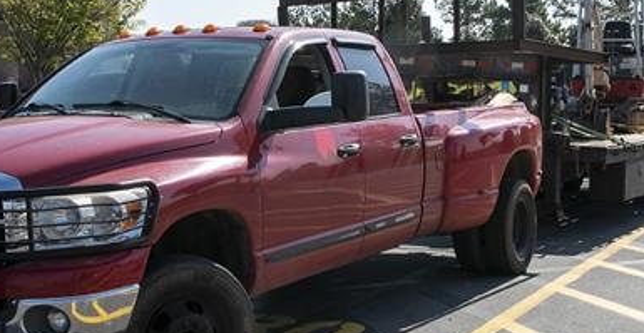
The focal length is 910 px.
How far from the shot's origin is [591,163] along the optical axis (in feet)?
30.5

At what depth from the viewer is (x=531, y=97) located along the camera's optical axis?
360 inches

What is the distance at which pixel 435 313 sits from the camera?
21.1 ft

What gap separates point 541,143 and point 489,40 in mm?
1525

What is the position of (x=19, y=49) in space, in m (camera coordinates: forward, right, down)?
(28.90, -9.31, -3.65)

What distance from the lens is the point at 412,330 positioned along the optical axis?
19.8 ft

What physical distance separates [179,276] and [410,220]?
229cm

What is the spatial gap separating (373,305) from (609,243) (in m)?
3.45

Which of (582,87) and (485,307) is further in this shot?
(582,87)

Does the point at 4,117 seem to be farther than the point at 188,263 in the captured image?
Yes

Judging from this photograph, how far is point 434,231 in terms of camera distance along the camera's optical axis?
263 inches

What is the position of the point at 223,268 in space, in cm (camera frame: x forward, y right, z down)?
(469, -49, 51)

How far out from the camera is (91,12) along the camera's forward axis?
28.5 meters

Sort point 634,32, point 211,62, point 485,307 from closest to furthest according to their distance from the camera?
point 211,62 < point 485,307 < point 634,32

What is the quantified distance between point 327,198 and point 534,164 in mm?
3058

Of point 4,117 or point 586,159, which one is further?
point 586,159

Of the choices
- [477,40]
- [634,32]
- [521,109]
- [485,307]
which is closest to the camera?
[485,307]

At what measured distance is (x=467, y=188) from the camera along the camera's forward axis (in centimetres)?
684

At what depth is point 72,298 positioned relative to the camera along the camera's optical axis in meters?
3.98

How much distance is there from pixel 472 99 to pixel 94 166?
220 inches

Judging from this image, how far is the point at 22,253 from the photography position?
3.95m

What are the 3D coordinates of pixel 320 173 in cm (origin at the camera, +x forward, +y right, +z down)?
(532, -1, 4)

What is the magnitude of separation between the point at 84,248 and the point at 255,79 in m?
1.54
